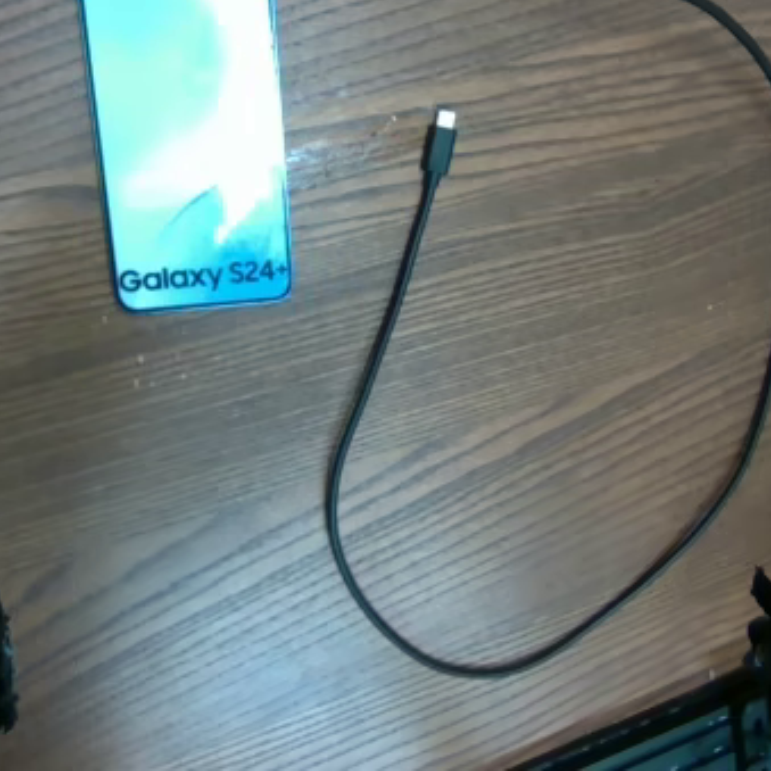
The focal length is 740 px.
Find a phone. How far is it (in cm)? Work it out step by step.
Location: (178, 23)
Edge pixels: (97, 133), (280, 118)
Apparent span = √((280 − 97)² + (133 − 118)²) = 184 px
Real span ≈ 7.4 cm
Depth = focal length × real span ÷ apparent span = 740 × 7.4 ÷ 184 = 29.8 cm
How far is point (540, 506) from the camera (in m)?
0.386
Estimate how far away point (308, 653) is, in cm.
37.2
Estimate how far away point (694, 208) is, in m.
0.372
